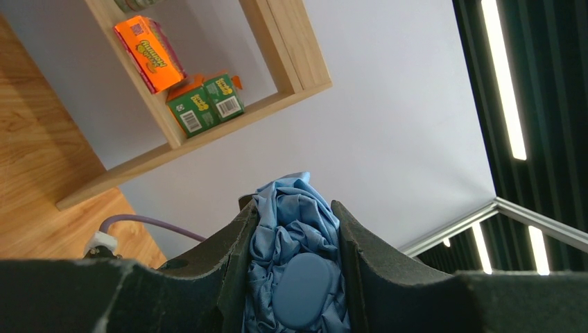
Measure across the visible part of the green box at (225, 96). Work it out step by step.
True span ≈ 4.5 cm
Edge pixels: (211, 103), (235, 92)
Span in the image = √((235 - 211)² + (103 - 92)²) = 26 px
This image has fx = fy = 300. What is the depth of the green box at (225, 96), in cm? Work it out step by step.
Distance = focal length · true span / span in the image = 300 · 4.5 / 26 = 51.9 cm
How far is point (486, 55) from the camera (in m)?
2.081
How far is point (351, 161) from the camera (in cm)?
81.4
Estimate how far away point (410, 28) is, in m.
0.747
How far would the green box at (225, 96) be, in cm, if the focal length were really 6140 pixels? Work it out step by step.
Distance = focal length · true span / span in the image = 6140 · 4.5 / 26 = 1062.7 cm
